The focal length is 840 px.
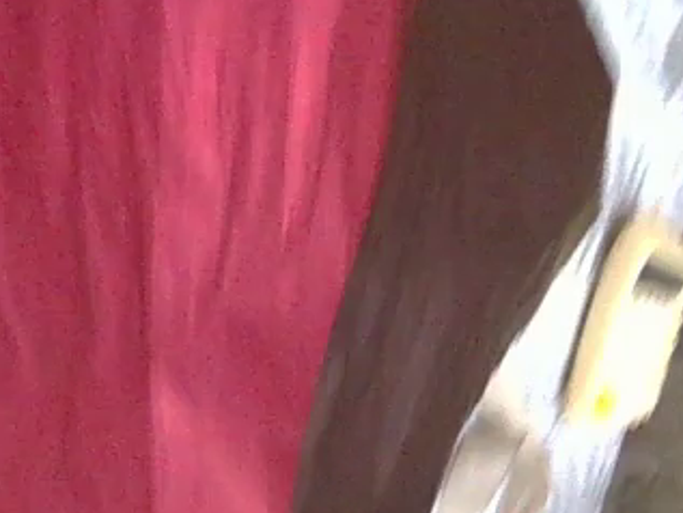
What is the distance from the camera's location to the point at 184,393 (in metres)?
0.255

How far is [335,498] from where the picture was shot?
0.336 m

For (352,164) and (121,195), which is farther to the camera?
(352,164)

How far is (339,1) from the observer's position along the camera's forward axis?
27.1cm

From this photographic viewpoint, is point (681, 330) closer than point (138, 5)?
No

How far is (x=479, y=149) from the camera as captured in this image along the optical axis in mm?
364

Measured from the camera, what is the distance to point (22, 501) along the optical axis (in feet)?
0.698

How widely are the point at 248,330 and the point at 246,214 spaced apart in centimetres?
4.0

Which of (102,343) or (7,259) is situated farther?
(102,343)

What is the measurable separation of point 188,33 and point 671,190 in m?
0.457

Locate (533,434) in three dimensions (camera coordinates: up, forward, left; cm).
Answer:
(-10.3, 49.8, -10.9)

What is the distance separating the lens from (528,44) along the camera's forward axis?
37.8 centimetres

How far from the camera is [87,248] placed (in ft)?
0.697

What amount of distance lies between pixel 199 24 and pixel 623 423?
423mm

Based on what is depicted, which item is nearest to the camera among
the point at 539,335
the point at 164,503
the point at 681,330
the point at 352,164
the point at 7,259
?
the point at 7,259

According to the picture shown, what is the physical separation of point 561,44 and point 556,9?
0.055 feet

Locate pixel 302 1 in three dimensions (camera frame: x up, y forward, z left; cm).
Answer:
(7.7, 25.8, 1.2)

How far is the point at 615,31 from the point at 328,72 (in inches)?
9.40

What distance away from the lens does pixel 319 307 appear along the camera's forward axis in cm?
30.1

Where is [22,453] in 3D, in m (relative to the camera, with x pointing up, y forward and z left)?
(-0.052, 0.209, 0.083)

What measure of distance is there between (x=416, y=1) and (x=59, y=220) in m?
0.161

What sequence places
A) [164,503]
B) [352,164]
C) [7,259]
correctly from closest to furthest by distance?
[7,259] → [164,503] → [352,164]

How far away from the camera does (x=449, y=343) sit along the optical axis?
0.381 meters
